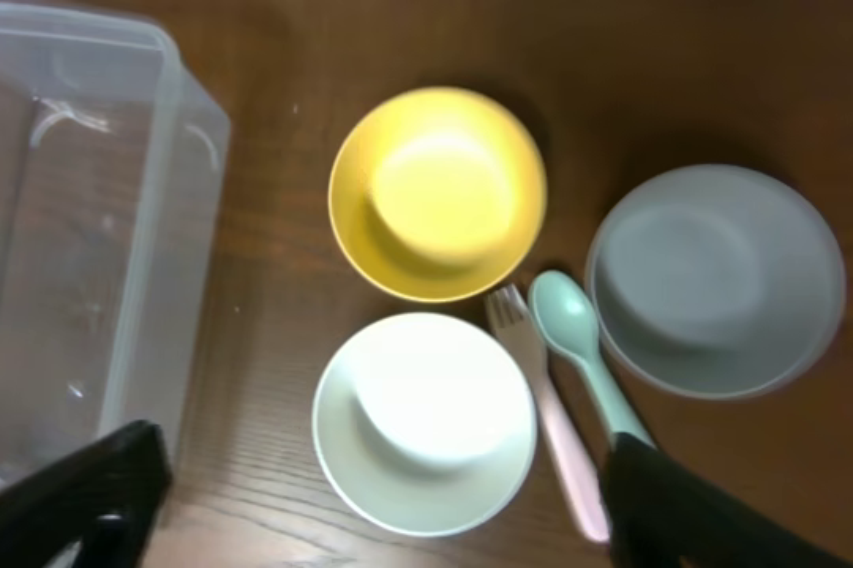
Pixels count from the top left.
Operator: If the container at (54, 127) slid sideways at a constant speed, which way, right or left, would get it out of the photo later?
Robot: right
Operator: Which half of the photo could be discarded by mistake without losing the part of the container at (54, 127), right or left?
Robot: right
